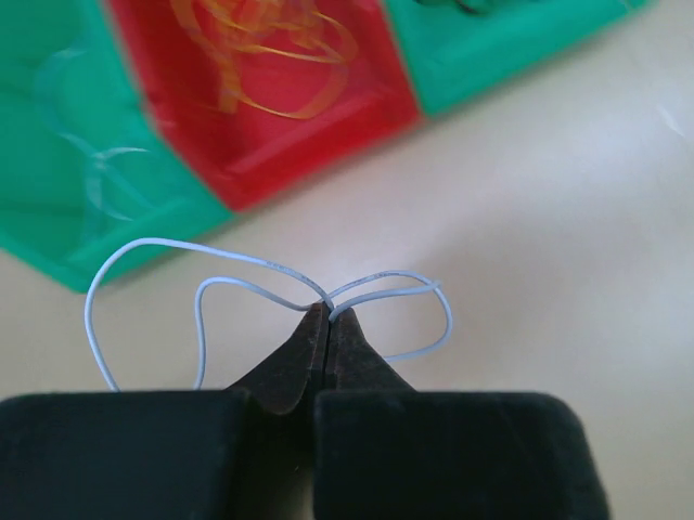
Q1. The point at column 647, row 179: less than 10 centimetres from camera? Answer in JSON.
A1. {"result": false}

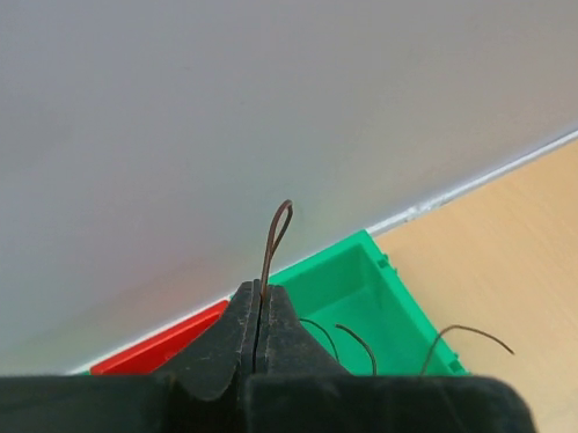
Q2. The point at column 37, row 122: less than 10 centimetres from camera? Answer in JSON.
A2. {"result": false}

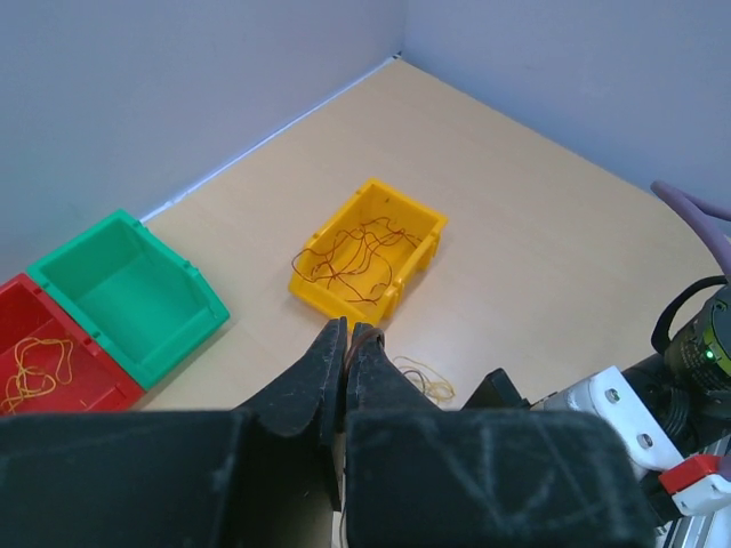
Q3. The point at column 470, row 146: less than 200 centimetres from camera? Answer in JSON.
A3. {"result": true}

